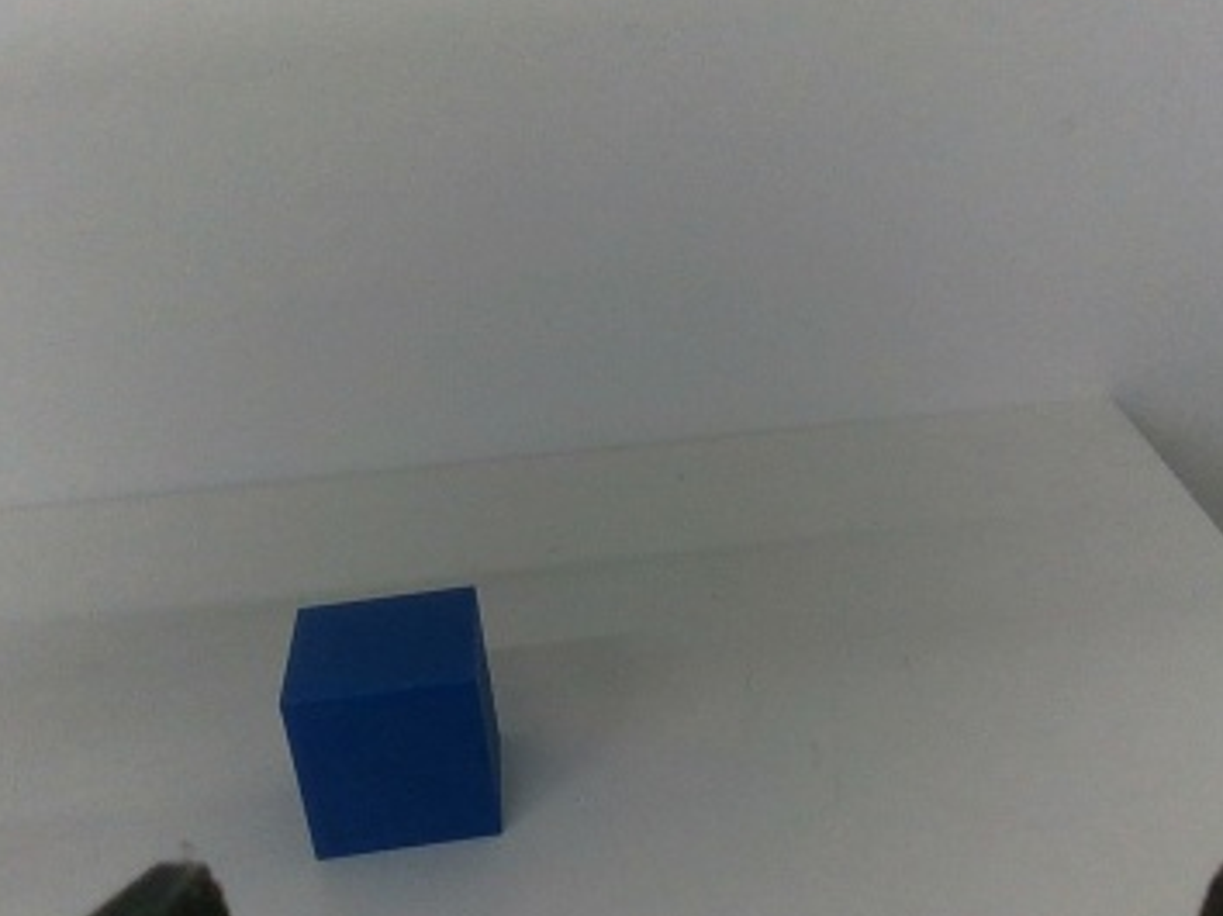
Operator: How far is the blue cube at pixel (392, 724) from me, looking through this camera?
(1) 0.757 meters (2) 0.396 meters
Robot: 2
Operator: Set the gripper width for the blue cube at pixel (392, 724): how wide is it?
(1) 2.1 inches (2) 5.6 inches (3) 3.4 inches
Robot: 1
